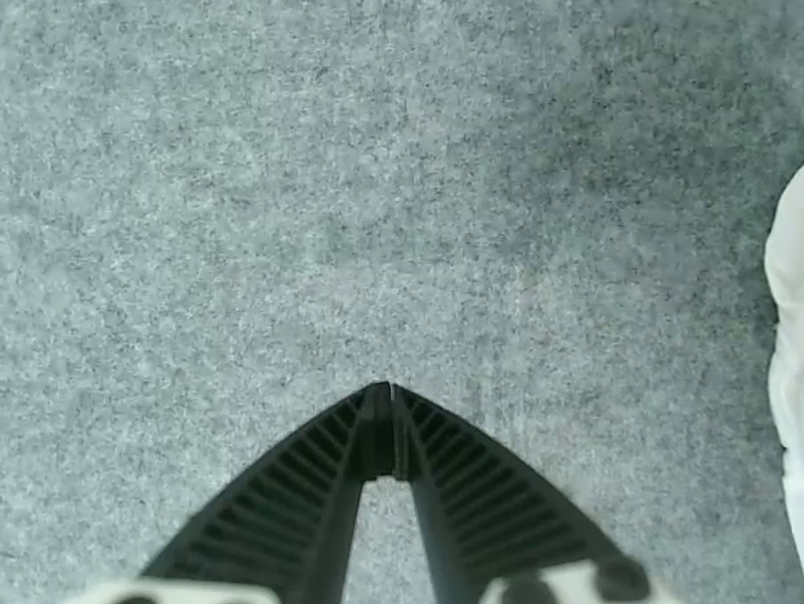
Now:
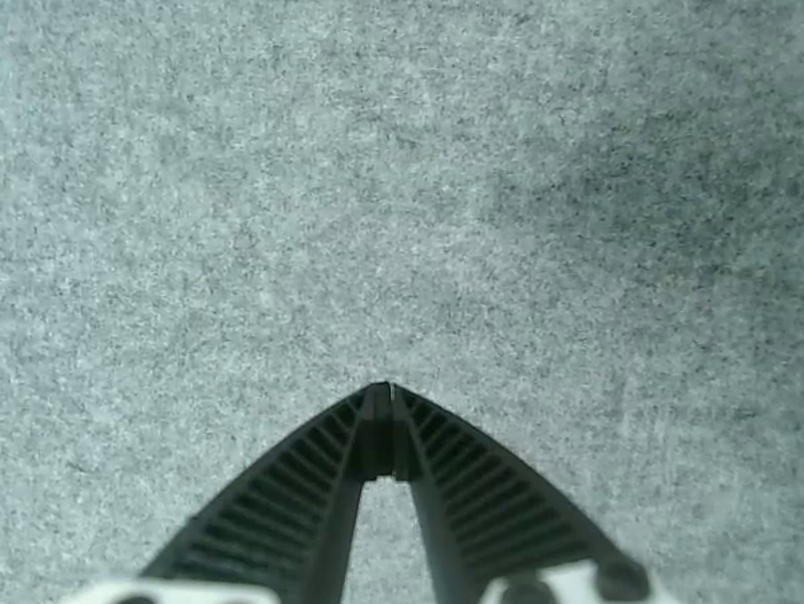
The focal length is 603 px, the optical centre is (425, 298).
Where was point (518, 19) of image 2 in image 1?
[317, 71]
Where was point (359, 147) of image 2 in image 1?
[198, 214]
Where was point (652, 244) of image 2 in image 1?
[477, 258]
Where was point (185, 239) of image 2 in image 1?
[57, 326]
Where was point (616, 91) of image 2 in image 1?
[418, 124]
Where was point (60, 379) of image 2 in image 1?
out of view
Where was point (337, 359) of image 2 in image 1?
[220, 413]
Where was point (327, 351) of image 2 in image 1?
[209, 407]
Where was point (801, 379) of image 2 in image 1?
[633, 355]
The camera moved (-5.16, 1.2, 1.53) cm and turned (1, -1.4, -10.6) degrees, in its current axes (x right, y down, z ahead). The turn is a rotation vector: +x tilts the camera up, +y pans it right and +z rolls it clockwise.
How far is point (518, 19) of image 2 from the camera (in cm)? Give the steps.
Same point in image 1: (317, 71)
Lens distortion: small
With the camera's turn undone = (317, 71) rotated by (-1, 1.4, 10.6) degrees = (375, 69)
Shift in x = 375 - 518 = -143 px
Pixels from centre = 375 - 425 = -50 px
Depth = (focal length · move right - pixels from centre · move ahead) / shift = (603 · (-5.16) - (-50) · 1.53) / (-143) = (-3111.48 - (-76.5)) / (-143) = -3034.98 / (-143) = 21.2 cm
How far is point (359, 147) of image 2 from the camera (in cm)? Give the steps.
Same point in image 1: (198, 214)
Lens distortion: small
With the camera's turn undone = (198, 214) rotated by (-1, 1.4, 10.6) degrees = (233, 187)
Shift in x = 233 - 359 = -126 px
Pixels from centre = 233 - 425 = -192 px
Depth = (focal length · move right - pixels from centre · move ahead) / shift = (603 · (-5.16) - (-192) · 1.53) / (-126) = (-3111.48 - (-293.76)) / (-126) = -2817.72 / (-126) = 22.4 cm
